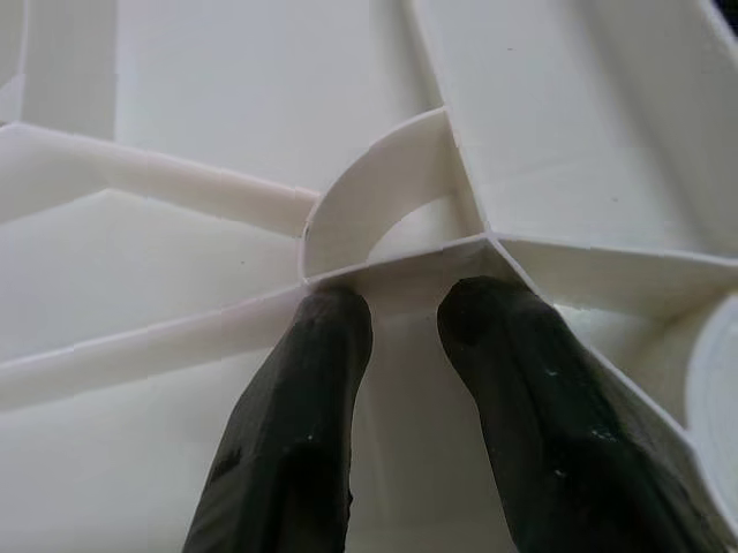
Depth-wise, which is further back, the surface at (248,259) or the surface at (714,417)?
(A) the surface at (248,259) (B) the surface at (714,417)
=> (A)
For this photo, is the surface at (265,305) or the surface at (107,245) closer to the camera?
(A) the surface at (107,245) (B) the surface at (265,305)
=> (B)
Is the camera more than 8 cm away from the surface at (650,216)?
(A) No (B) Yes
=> (B)
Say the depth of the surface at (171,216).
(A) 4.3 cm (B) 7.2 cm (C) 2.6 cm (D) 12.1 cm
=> (D)
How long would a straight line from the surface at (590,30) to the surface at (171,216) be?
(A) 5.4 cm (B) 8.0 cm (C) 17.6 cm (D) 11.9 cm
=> (D)
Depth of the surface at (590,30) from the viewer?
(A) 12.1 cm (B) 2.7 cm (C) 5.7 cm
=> (A)
